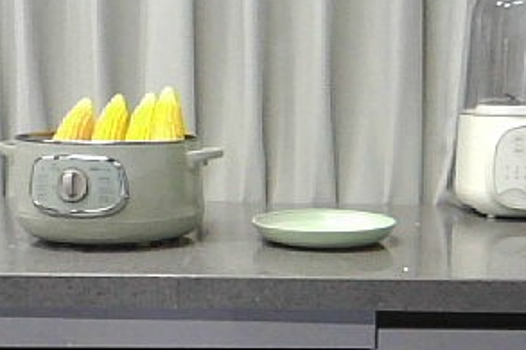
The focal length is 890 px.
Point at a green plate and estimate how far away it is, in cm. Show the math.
Pixel: (329, 234)
Edge pixels: (257, 228), (392, 228)
Size in the image = 392 - 257 = 135 px
True size: about 17.8 cm
Distance = focal length * true size / size in the image = 890 * 17.8 / 135 = 117.3 cm
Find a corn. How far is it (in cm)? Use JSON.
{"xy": [74, 126], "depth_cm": 122.6}
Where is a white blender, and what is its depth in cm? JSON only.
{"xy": [521, 139], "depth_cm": 139.8}
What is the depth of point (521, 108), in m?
1.43
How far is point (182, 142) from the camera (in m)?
1.15
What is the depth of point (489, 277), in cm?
102.2
